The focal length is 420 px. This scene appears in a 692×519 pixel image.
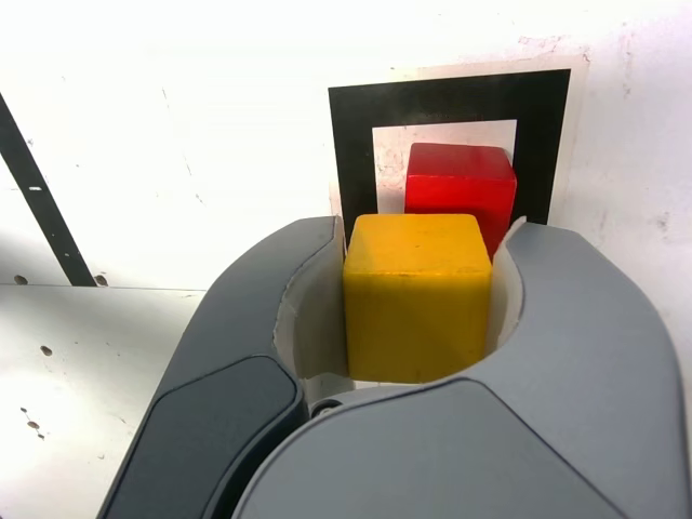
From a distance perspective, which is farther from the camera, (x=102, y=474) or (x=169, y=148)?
(x=102, y=474)

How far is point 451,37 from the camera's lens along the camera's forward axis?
16.5cm

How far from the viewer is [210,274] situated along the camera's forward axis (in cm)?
25.0

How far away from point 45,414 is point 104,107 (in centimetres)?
30.5

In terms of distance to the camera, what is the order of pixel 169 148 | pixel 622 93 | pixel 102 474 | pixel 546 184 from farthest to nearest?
pixel 102 474
pixel 169 148
pixel 546 184
pixel 622 93

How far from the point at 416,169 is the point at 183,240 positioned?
5.73 inches

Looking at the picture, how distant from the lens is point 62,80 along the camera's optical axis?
20.4 cm

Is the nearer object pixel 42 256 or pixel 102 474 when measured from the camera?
pixel 42 256

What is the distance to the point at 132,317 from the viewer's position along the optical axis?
0.282 metres

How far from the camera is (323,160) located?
20.1 centimetres

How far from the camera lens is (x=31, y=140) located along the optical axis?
22.4 cm

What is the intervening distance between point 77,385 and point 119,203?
0.189 meters

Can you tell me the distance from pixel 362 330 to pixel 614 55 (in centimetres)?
14.3

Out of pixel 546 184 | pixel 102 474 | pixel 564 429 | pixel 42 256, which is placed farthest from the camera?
pixel 102 474

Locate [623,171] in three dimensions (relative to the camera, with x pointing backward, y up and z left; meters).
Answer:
(-0.178, 0.038, -0.120)

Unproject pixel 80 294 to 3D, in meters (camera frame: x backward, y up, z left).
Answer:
(-0.280, -0.023, 0.175)

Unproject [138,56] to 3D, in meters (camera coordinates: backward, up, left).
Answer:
(-0.191, 0.093, 0.093)

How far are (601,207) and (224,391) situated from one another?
186 millimetres

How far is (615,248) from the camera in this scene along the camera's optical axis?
0.196 metres

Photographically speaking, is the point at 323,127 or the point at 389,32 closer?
the point at 389,32

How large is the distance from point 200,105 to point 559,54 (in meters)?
0.155

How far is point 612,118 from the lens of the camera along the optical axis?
0.169m

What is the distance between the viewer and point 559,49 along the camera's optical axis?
16.0cm
